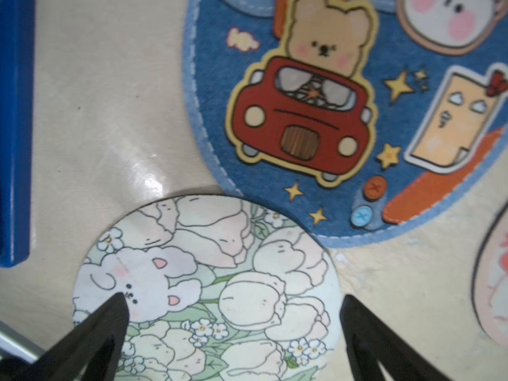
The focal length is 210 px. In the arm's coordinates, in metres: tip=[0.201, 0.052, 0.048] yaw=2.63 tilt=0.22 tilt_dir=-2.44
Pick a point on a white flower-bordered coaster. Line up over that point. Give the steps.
White flower-bordered coaster: at (223, 275)
Where the gripper would land: (238, 257)
Offset right in the image ≈ -0.010 m
Offset up in the image ≈ -0.013 m
Image right, in the arm's axes = (cos(yaw), sin(yaw)) = (cos(2.63), sin(2.63)) = (-0.872, 0.490)
Image up, in the arm's axes = (-sin(yaw), cos(yaw)) = (-0.490, -0.872)
Move = offset right * image right + offset up * image up = -0.010 * (-0.872, 0.490) + (-0.013) * (-0.490, -0.872) = (0.015, 0.006) m
Goal = tip + move = (0.201, 0.052) + (0.015, 0.006) = (0.216, 0.058) m
Distance to move = sqrt(0.015^2 + 0.006^2) = 0.016 m
Lined up before moving (within 0.02 m)? 0.016 < 0.02, so yes
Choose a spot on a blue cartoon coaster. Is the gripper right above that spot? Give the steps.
Blue cartoon coaster: at (358, 106)
Where the gripper would land: (238, 257)
Offset right in the image ≈ 0.062 m
Offset up in the image ≈ 0.081 m
Image right, in the arm's axes = (cos(yaw), sin(yaw)) = (cos(2.63), sin(2.63)) = (-0.872, 0.490)
Image up, in the arm's axes = (-sin(yaw), cos(yaw)) = (-0.490, -0.872)
Move = offset right * image right + offset up * image up = 0.062 * (-0.872, 0.490) + 0.081 * (-0.490, -0.872) = (-0.094, -0.040) m
Goal = tip + move = (0.201, 0.052) + (-0.094, -0.040) = (0.107, 0.012) m
Distance to move = sqrt((-0.094)^2 + (-0.040)^2) = 0.102 m
Lined up (within 0.02 m)? 0.102 >= 0.02, so no
